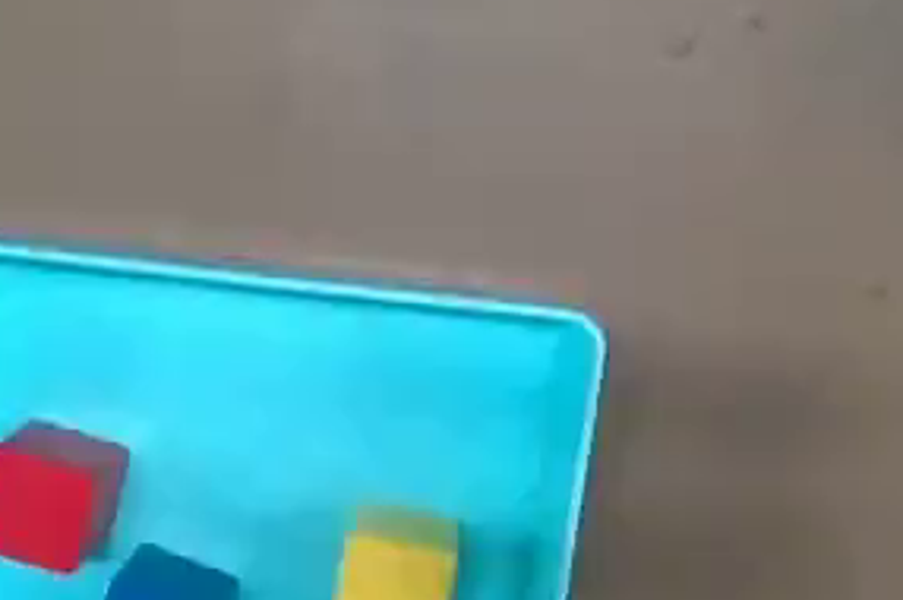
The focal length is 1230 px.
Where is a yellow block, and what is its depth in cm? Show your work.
Pixel: (396, 588)
Edges: (341, 568), (452, 590)
Span in pixels = √((452 − 341)² + (590 − 568)²) = 113 px
Real span ≈ 4.9 cm
Depth = focal length × real span ÷ span in pixels = 1230 × 4.9 ÷ 113 = 53.3 cm
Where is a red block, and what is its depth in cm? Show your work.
Pixel: (52, 487)
Edges: (28, 564), (67, 431)
Span in pixels = √((67 − 28)² + (564 − 431)²) = 139 px
Real span ≈ 6.2 cm
Depth = focal length × real span ÷ span in pixels = 1230 × 6.2 ÷ 139 = 54.9 cm
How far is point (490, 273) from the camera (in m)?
0.563
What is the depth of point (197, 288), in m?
0.561
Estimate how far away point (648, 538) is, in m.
0.587
